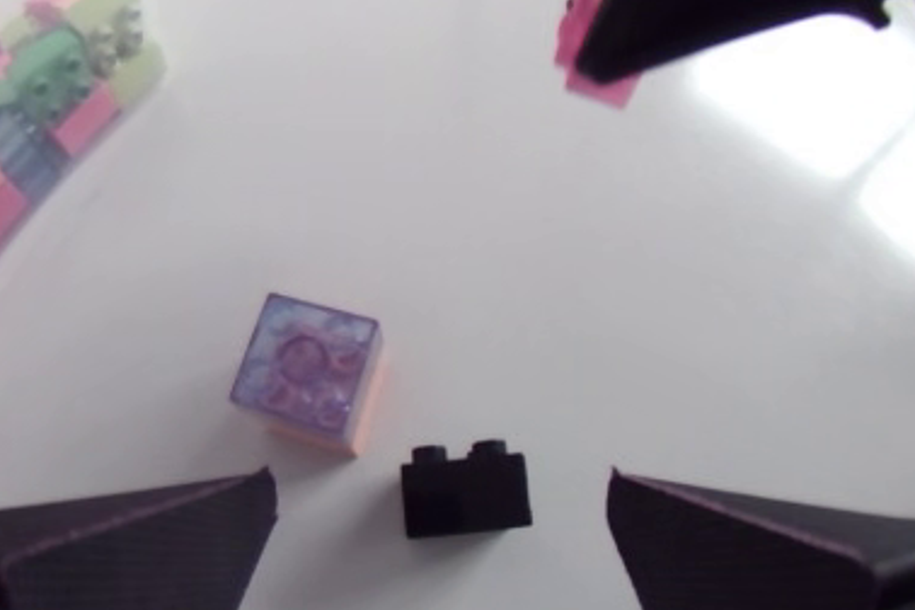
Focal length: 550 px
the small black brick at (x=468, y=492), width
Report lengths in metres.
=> 0.019 metres
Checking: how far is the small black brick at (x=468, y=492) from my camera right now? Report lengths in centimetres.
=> 13.3 centimetres
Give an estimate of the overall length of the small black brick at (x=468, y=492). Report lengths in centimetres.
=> 3.1 centimetres
